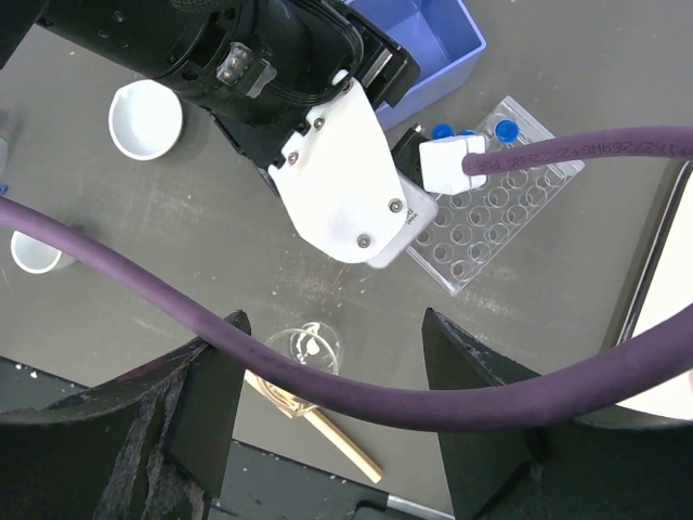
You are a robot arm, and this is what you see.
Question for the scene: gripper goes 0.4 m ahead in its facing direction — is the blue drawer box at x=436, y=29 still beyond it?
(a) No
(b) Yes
a
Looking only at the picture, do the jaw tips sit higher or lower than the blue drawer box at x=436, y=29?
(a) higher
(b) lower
b
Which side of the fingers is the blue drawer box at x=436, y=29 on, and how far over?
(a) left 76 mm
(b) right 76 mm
b
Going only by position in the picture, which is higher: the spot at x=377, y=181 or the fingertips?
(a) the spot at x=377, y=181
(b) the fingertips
a
